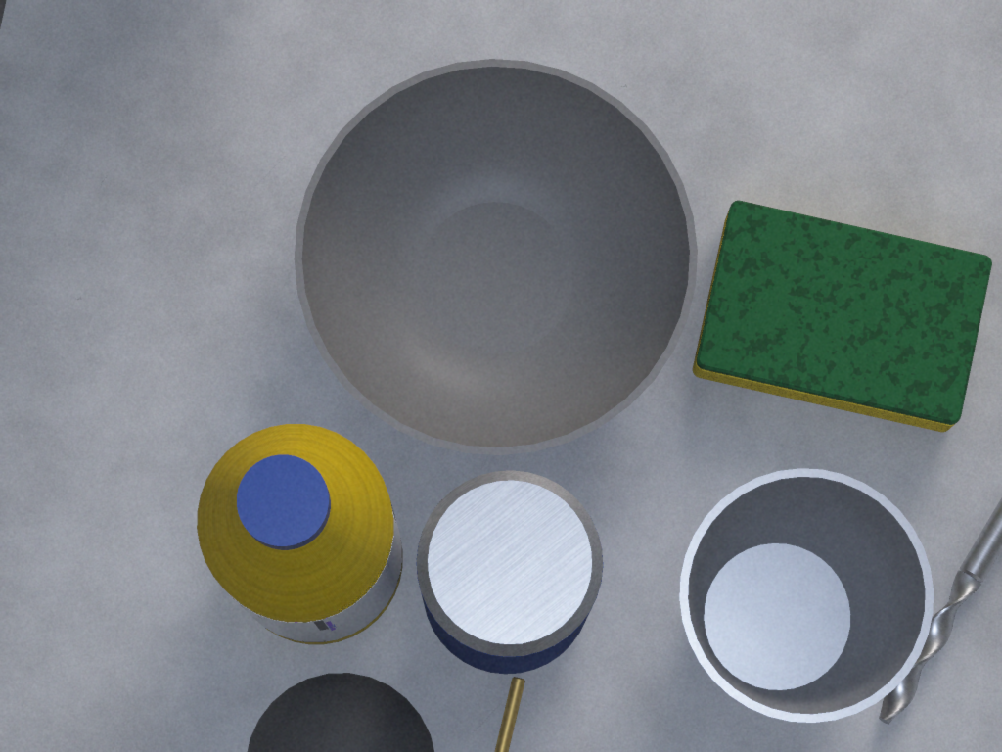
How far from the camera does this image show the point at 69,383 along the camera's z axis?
1193 millimetres

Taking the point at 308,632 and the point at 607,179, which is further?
the point at 607,179

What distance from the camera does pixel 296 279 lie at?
1.15 metres

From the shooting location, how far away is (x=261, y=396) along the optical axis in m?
1.19

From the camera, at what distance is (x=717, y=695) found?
117.6cm

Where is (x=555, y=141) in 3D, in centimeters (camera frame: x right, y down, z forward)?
(2.1, -9.3, 119.0)

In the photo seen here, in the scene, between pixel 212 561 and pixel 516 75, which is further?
pixel 516 75

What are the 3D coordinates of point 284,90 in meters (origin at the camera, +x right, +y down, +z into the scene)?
(-0.087, -0.115, 1.211)

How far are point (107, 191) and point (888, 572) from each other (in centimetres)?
34.7

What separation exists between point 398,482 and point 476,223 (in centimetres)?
10.8

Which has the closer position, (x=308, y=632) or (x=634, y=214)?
(x=308, y=632)

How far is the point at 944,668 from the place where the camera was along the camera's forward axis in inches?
46.37

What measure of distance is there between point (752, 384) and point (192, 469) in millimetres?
223

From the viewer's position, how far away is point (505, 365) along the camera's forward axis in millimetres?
1190

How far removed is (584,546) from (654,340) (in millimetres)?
129

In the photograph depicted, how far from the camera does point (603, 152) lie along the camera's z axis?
1183 mm

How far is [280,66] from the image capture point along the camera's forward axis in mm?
1213
